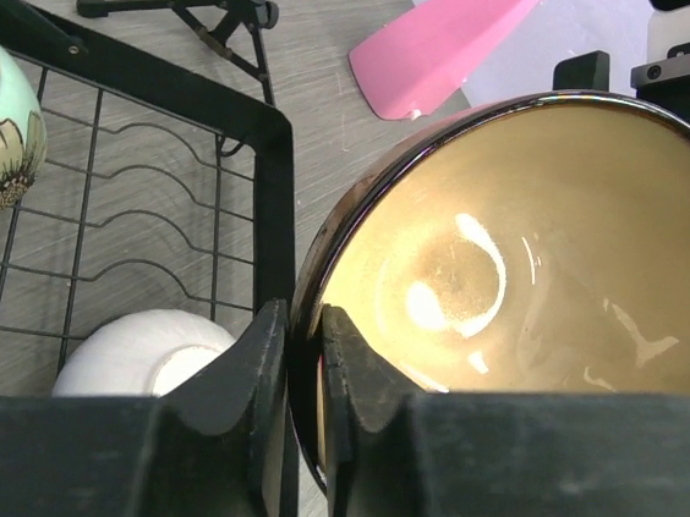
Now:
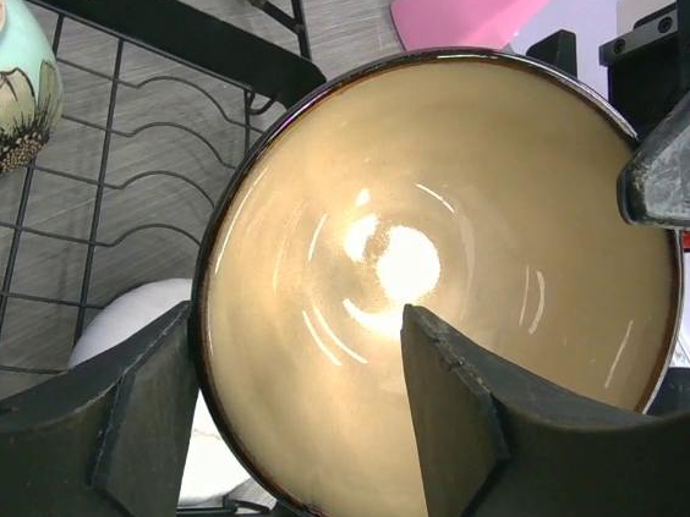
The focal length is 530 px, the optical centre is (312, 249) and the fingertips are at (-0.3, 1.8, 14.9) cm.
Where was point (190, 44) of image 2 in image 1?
[164, 93]
